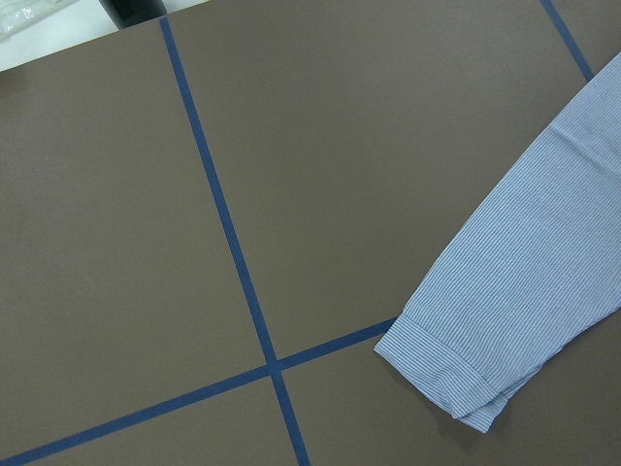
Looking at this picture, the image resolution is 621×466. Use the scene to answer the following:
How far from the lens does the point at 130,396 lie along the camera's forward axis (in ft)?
1.35

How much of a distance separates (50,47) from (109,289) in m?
0.39

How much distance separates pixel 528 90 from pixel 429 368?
0.30 meters

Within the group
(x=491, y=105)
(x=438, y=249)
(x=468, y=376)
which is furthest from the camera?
(x=491, y=105)

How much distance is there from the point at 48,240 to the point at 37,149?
0.10 metres

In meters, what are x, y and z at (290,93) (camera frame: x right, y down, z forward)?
(-0.021, -0.150, 0.476)

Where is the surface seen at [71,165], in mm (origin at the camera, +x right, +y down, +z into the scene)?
(-249, -73, 469)

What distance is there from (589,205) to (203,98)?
0.40 metres

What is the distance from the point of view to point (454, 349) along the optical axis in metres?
0.40

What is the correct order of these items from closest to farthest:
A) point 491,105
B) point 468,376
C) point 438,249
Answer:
point 468,376 < point 438,249 < point 491,105

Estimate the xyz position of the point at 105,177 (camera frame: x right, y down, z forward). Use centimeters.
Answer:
(-21.1, -6.0, 46.4)

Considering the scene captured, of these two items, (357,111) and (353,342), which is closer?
(353,342)

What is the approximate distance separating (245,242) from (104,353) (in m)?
0.17

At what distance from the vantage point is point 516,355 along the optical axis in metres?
0.40

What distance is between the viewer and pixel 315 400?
405 millimetres

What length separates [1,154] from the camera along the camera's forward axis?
1.558 feet

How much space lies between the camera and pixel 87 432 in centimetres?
40.7

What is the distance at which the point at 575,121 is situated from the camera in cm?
45.0

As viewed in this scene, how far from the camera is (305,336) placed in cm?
41.8

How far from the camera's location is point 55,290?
0.44 m

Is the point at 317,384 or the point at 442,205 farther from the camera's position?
the point at 442,205

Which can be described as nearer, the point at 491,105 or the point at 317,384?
the point at 317,384
